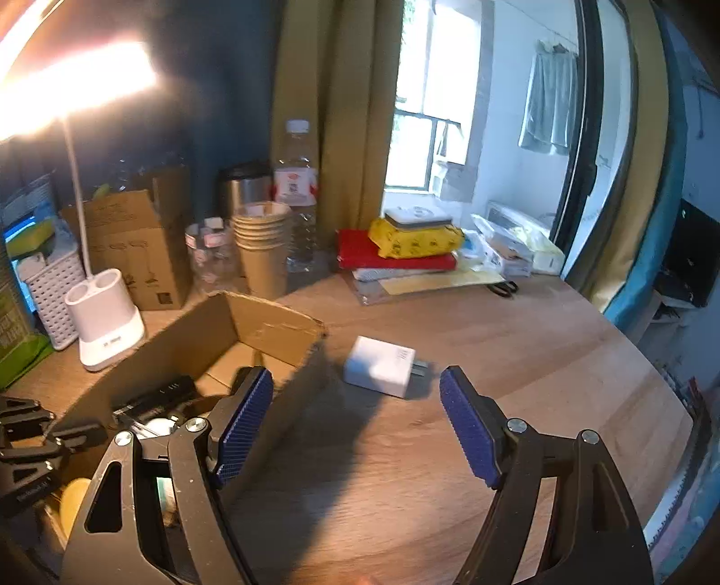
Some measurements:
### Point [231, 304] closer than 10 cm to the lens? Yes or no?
No

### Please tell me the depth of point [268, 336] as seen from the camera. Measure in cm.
25.7 cm

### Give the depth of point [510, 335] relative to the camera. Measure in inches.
12.5 in

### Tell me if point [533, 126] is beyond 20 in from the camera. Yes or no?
Yes

